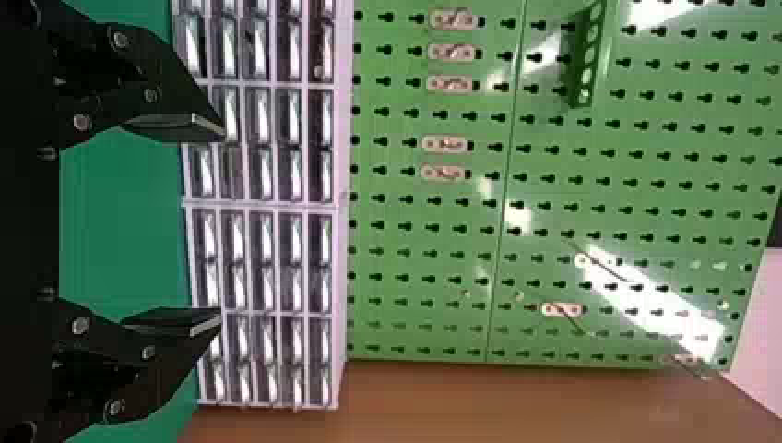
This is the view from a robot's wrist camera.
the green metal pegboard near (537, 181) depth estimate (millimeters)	778
